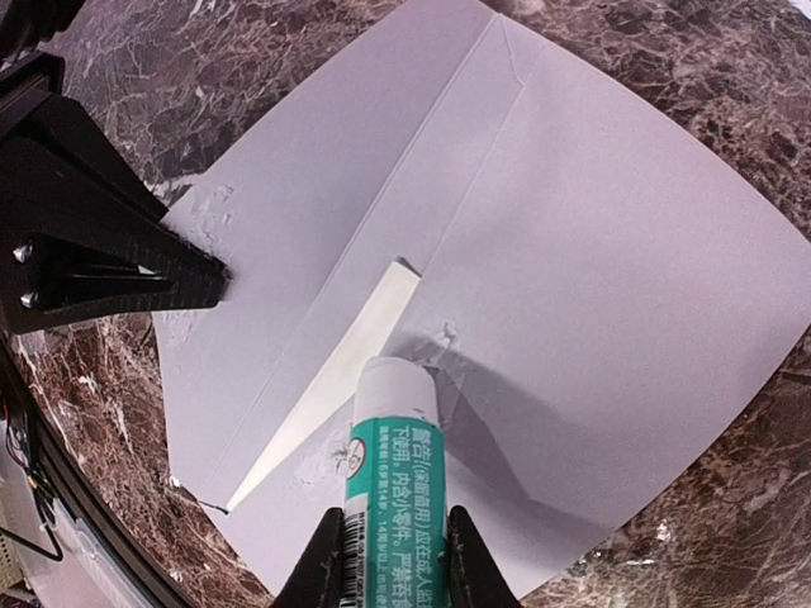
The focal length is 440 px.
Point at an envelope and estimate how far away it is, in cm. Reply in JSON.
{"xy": [612, 294], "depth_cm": 9.6}
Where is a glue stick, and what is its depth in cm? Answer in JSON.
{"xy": [395, 564], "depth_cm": 6.9}
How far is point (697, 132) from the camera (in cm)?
8.3
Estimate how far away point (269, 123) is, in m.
0.14
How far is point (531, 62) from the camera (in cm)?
9.9
